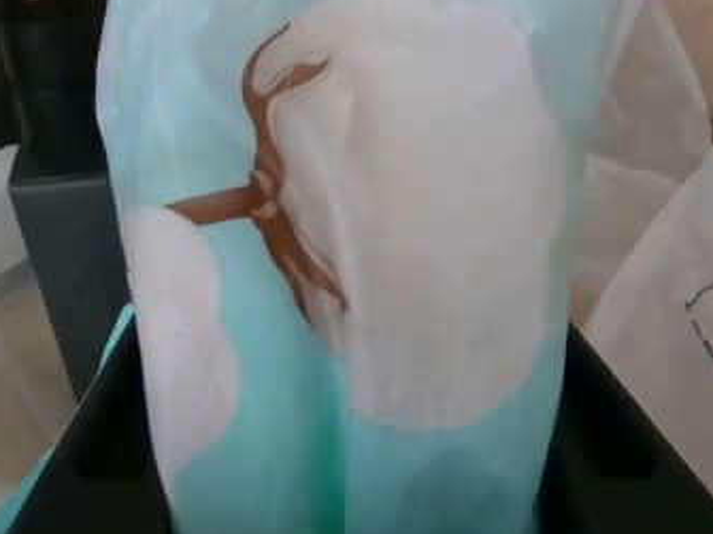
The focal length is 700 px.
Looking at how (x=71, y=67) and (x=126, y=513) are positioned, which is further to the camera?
(x=71, y=67)

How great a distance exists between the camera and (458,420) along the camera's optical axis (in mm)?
75

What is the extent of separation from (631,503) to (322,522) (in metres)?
0.03

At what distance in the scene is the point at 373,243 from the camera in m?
0.07

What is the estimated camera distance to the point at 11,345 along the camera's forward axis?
0.813 ft

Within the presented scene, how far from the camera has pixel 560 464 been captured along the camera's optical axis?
0.273 ft

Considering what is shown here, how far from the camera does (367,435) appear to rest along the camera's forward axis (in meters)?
0.07

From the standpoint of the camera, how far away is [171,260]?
0.08 metres

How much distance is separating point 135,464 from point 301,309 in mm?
31

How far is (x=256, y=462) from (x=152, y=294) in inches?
0.88

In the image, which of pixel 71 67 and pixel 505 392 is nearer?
pixel 505 392

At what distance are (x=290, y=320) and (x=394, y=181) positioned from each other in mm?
18

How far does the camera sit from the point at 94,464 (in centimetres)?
8.2

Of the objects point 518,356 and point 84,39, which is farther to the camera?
point 84,39

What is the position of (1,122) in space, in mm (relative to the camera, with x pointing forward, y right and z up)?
(440, -234, 95)

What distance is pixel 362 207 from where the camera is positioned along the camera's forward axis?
0.07 m

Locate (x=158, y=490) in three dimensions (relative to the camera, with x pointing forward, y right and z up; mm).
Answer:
(76, -23, -26)

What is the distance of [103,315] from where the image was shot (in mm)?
184

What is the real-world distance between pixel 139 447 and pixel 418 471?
36mm

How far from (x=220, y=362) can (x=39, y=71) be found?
12.6cm

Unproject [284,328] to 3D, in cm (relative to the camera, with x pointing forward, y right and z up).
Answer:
(7.5, -0.8, -0.7)
